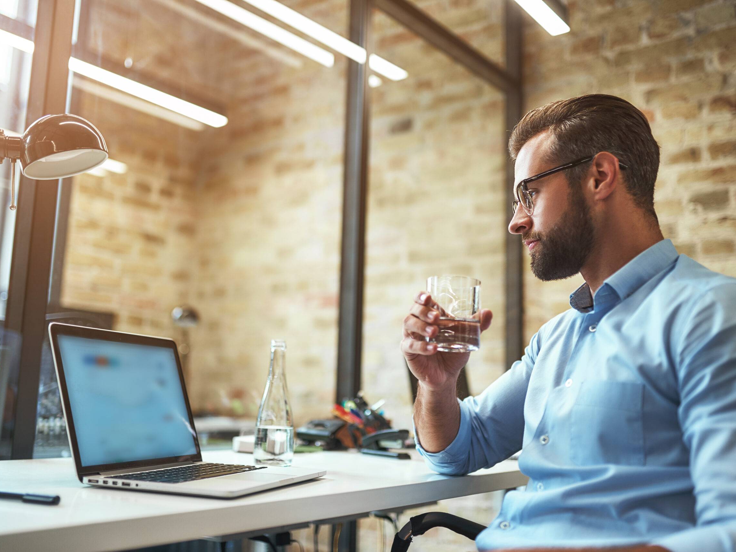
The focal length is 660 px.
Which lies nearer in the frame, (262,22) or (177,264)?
(262,22)

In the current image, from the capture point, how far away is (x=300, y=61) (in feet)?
12.6

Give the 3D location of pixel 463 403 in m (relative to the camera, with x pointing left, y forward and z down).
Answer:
(-0.21, 1.43, 0.28)

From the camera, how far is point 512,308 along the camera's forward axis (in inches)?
135

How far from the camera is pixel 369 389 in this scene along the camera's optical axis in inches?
130

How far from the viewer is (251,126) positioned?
4.37 meters

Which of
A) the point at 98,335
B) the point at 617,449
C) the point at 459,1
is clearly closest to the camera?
the point at 617,449

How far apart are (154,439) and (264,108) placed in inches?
134

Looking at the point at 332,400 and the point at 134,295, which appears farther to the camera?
the point at 134,295

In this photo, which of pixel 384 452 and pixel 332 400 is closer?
pixel 384 452

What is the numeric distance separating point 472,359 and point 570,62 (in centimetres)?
161

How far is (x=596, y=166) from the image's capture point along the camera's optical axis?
1257 millimetres

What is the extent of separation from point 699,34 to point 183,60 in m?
3.43

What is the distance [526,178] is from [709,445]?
0.64 meters

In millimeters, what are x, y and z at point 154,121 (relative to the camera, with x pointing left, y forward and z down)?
(1617, 4974, -1169)

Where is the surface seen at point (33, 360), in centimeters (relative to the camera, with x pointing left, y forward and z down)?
(80, 156, 20)

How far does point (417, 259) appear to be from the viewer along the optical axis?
11.3 feet

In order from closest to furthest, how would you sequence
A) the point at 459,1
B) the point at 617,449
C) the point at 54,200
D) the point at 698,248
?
the point at 617,449 → the point at 54,200 → the point at 698,248 → the point at 459,1

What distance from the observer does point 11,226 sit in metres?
1.57

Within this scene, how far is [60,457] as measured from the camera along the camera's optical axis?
5.35 ft

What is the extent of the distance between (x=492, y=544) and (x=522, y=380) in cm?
42

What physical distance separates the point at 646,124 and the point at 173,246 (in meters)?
4.23

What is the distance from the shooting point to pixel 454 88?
3.47m
